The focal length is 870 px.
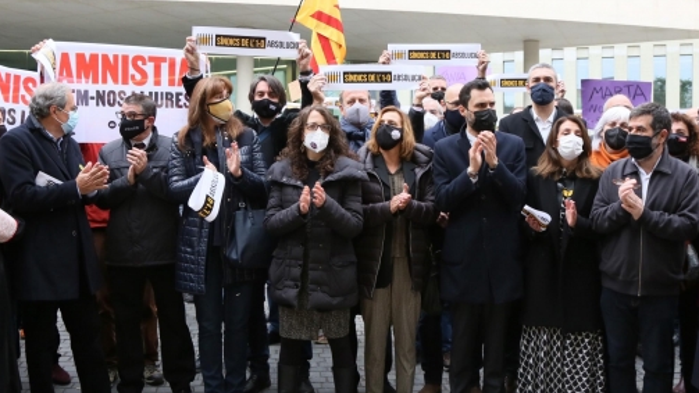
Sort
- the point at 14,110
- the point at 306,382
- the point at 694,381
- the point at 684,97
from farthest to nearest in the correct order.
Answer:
1. the point at 684,97
2. the point at 14,110
3. the point at 306,382
4. the point at 694,381

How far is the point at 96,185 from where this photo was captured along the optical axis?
6047mm

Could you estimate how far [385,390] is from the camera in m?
6.78

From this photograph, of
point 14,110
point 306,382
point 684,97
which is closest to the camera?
point 306,382

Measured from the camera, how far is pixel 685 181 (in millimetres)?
5563

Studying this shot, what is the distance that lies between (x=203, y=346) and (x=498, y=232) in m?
2.30

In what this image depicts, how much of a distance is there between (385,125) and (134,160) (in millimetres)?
1799

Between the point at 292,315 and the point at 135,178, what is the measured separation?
154 centimetres

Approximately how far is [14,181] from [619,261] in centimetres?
404

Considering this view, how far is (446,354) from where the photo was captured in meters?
7.81

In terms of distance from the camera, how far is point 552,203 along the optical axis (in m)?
6.02

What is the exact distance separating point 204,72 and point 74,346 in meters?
2.40

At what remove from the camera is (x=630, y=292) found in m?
5.54

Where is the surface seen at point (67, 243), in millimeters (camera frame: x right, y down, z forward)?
(-1952, 329, 6136)

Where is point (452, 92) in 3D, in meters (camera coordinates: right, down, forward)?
(0.88, -0.89, 7.46)

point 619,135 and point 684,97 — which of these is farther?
point 684,97

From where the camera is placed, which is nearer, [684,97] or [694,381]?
[694,381]

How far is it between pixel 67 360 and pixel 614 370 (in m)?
5.12

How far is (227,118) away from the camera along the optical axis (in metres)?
6.46

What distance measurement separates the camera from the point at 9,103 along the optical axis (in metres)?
8.25

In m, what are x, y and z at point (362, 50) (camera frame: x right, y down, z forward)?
(0.50, -5.71, 34.37)

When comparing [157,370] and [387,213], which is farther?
[157,370]

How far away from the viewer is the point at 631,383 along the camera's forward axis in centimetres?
573
